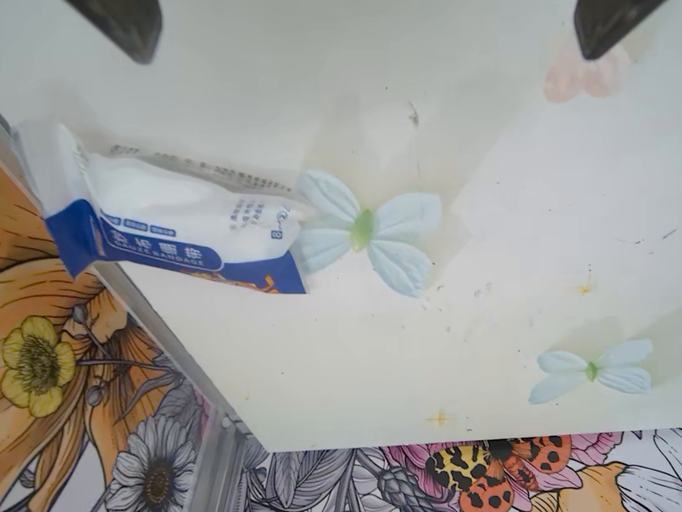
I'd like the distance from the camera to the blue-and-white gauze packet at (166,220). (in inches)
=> 8 inches
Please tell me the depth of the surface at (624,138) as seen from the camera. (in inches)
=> 8 inches
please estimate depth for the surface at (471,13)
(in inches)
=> 7 inches
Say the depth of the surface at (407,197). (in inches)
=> 9 inches
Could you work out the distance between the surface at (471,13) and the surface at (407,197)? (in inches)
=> 4 inches
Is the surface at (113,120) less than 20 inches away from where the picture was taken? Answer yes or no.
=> Yes
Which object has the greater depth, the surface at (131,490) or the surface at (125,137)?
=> The surface at (131,490)
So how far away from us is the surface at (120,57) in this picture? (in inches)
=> 8 inches
